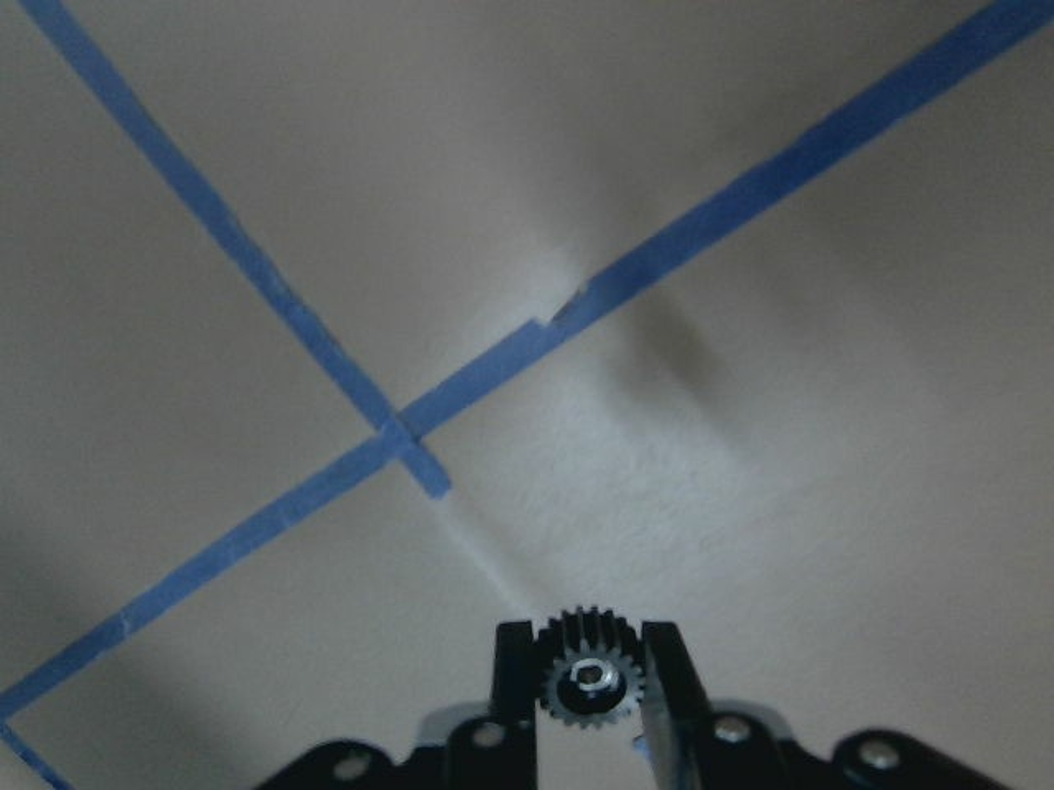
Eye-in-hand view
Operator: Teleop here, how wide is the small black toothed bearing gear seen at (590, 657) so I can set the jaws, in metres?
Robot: 0.020 m
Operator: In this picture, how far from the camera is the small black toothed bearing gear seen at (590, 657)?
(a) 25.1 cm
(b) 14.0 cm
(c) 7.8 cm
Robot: b
